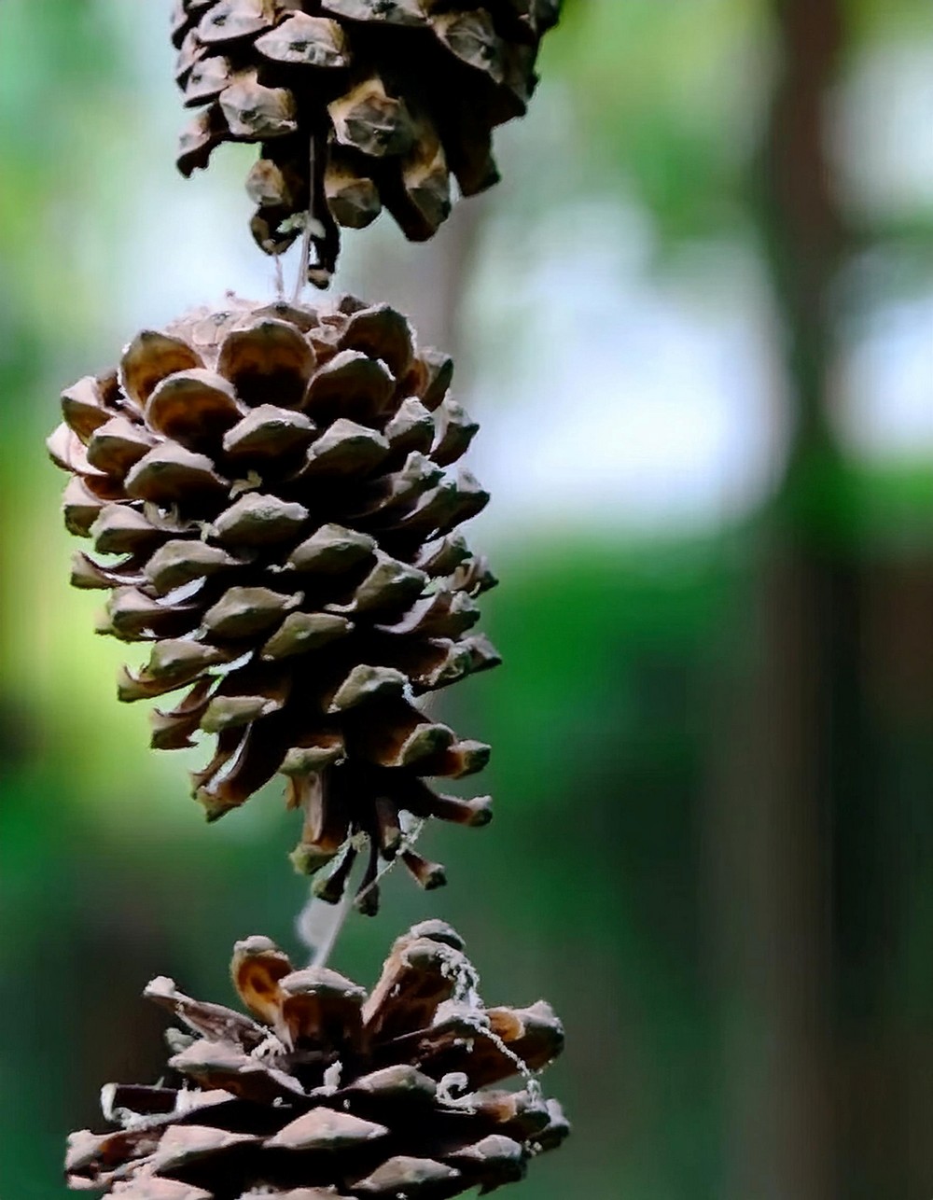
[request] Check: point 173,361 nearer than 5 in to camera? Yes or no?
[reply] No
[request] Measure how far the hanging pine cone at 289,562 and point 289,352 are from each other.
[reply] Around 1.2 in
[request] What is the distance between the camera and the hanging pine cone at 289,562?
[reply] Around 10.7 in
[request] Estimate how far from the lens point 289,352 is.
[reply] Around 10.6 in
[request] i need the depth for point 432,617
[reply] Around 11.0 in
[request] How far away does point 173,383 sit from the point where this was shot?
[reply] Around 10.5 in
